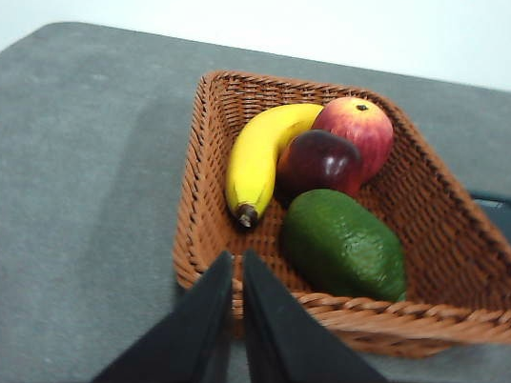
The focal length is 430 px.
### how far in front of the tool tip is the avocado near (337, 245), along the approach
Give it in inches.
That'd be 4.2 in.

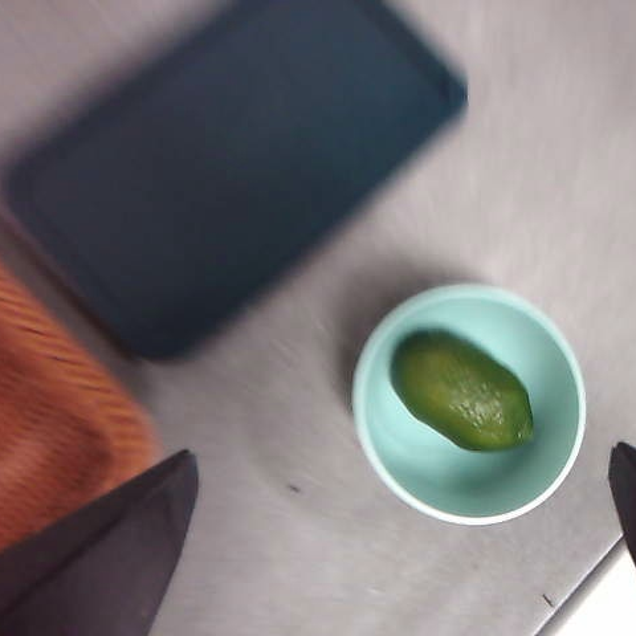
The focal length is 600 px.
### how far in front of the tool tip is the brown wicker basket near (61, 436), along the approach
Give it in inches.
That'd be 7.4 in.

